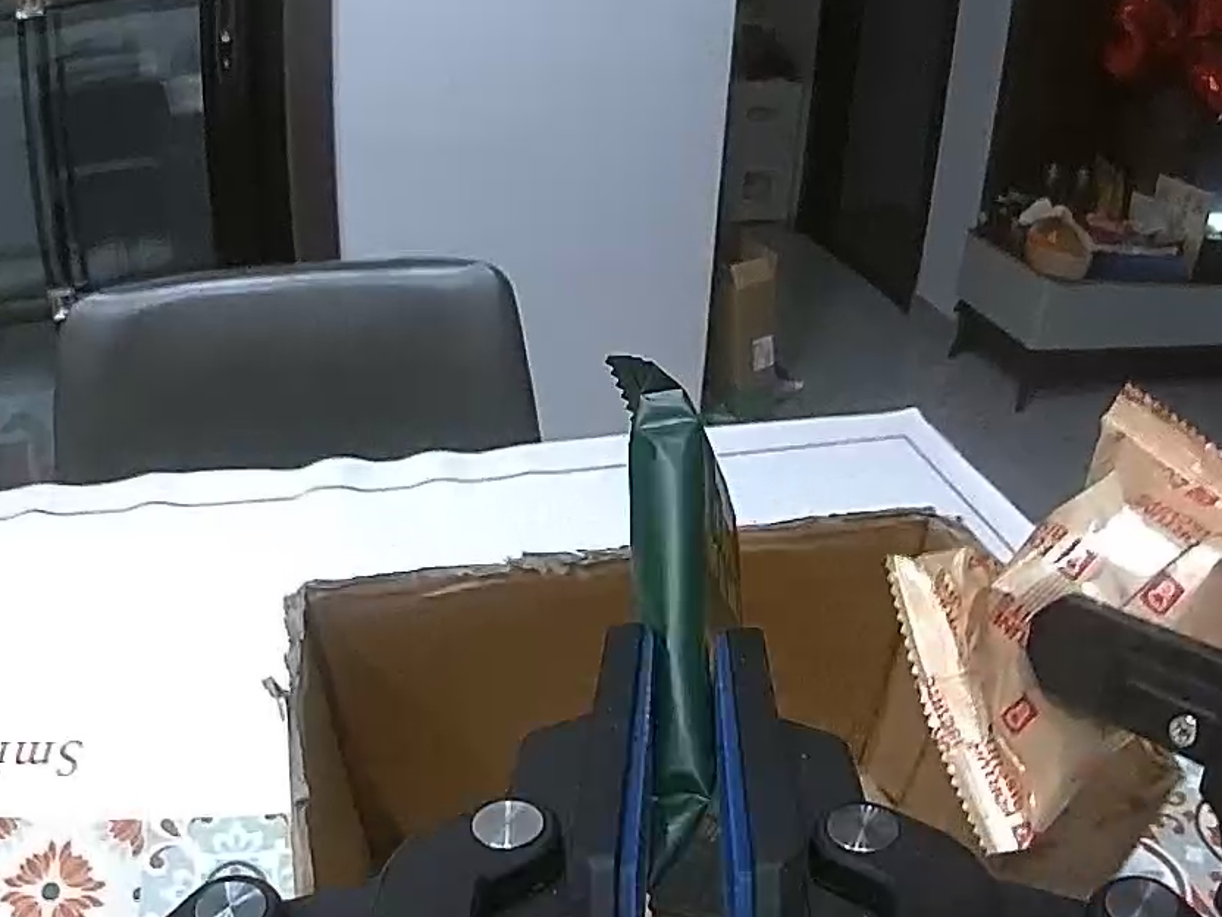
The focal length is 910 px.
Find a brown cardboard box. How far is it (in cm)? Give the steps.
Location: (746, 278)
Edges: (741, 394), (749, 240)
Size in the image = sqrt((749 - 741)^2 + (394 - 240)^2) = 154 px
True size: about 27.9 cm
Depth = focal length * true size / size in the image = 910 * 27.9 / 154 = 164.9 cm
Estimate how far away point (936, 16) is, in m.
2.60
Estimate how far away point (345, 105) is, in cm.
117.3
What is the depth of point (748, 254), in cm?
155.9
